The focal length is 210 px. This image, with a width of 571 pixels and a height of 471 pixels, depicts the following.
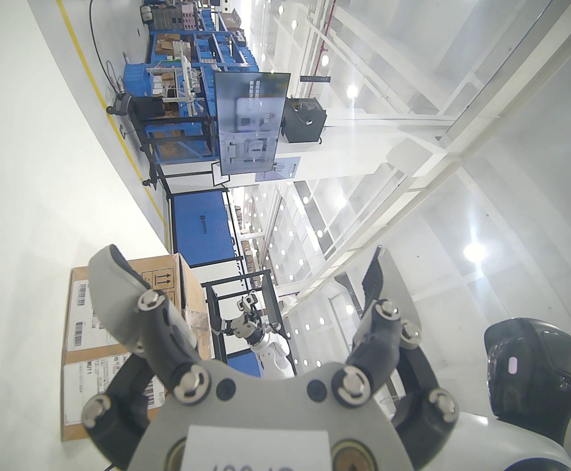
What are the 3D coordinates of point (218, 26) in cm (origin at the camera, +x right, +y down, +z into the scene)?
(-123.2, -481.7, 454.9)

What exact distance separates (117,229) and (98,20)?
2.849m

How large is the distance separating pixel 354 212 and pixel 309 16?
450.6cm

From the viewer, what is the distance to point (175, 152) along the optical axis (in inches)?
130.51

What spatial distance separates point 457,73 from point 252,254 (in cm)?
586.6

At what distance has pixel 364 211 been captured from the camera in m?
5.470

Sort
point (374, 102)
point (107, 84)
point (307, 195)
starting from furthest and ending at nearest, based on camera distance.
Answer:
point (307, 195)
point (374, 102)
point (107, 84)

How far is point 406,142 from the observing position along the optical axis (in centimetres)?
424.3

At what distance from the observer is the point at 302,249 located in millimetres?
6342

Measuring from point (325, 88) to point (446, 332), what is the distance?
5.983 meters

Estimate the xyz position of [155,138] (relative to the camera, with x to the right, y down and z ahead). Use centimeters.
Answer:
(-166.1, -143.0, 294.5)

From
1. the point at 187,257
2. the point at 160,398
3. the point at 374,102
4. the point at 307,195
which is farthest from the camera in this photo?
the point at 307,195

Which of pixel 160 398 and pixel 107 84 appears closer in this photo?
pixel 160 398

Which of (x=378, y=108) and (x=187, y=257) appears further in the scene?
(x=378, y=108)

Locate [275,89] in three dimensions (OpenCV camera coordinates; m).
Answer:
(0.026, -1.666, 2.330)

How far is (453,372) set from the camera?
4.360 m

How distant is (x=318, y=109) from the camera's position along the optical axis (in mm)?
3537

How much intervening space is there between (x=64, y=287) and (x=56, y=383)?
0.407 feet

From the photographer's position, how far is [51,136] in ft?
0.971

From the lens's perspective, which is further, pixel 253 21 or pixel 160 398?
pixel 253 21

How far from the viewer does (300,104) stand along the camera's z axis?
3.592 metres

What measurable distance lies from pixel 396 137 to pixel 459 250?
286.3 cm

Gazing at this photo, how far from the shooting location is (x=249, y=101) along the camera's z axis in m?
2.357
